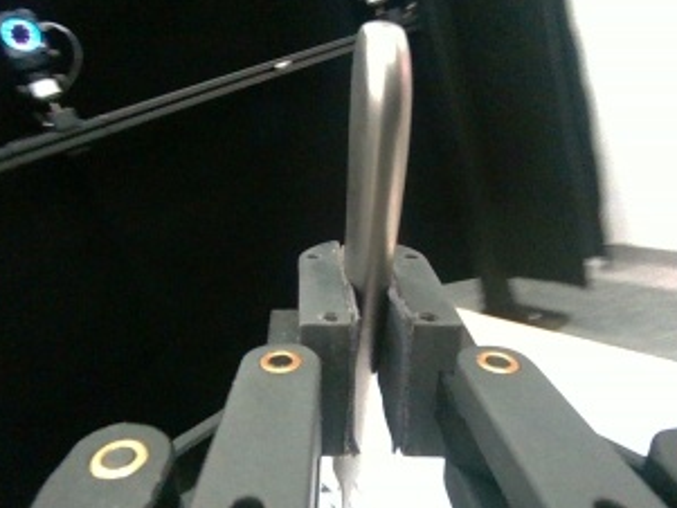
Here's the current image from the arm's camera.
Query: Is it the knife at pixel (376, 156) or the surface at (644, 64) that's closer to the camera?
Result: the knife at pixel (376, 156)
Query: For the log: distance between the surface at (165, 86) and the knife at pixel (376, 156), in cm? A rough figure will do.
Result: 120 centimeters
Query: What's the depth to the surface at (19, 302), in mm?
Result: 997 millimeters
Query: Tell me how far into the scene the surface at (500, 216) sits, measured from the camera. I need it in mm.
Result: 1595 millimeters
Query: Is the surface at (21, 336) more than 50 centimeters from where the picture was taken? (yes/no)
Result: yes
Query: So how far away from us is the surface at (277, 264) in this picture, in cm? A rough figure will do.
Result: 136 centimeters
